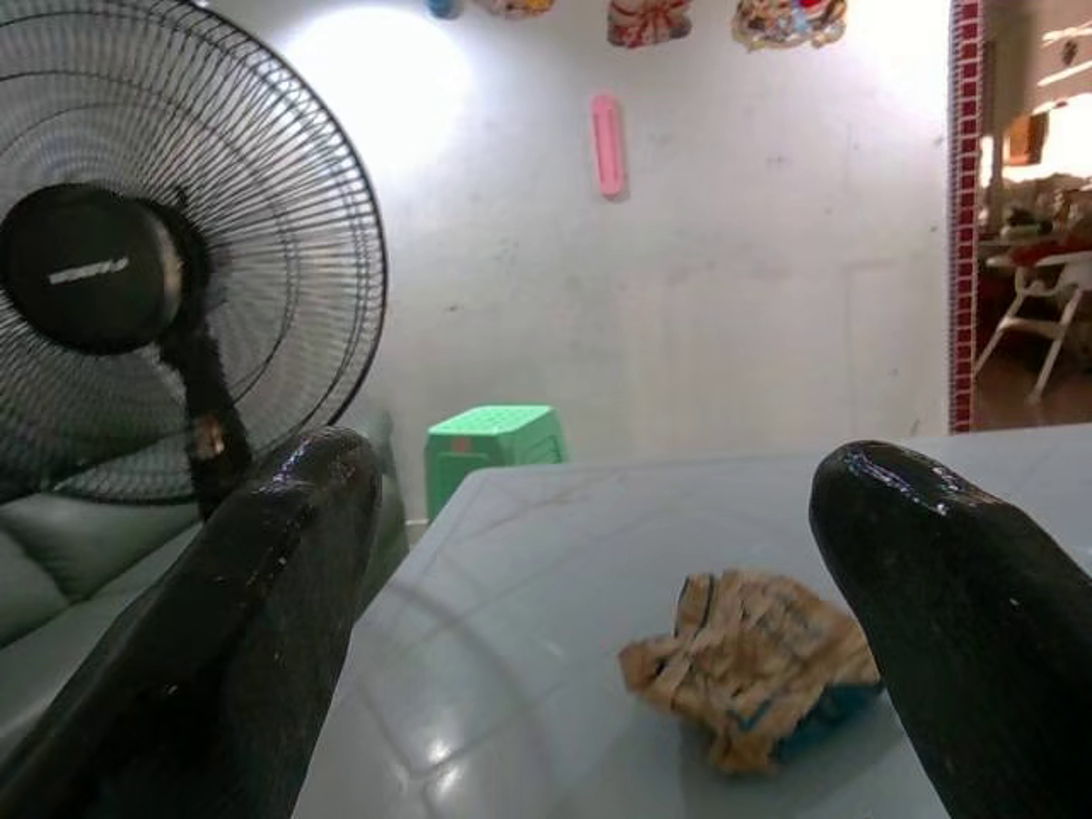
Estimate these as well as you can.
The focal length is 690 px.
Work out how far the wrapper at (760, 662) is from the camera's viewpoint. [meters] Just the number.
0.331
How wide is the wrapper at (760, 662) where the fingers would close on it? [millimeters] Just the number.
99
